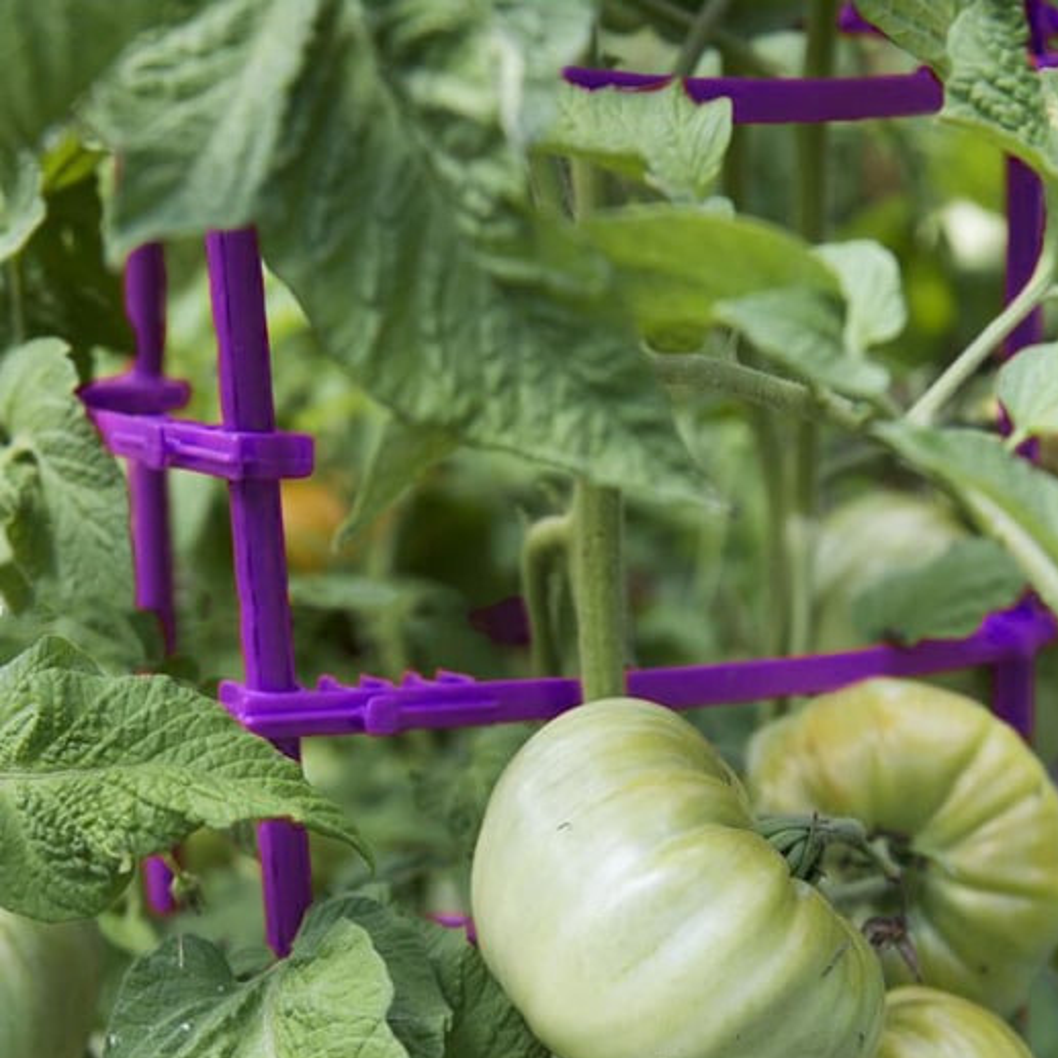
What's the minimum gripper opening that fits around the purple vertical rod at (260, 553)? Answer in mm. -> 11 millimeters
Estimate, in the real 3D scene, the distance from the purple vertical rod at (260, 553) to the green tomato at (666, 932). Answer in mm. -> 131 millimeters
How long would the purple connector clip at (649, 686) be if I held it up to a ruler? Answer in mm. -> 194 millimeters
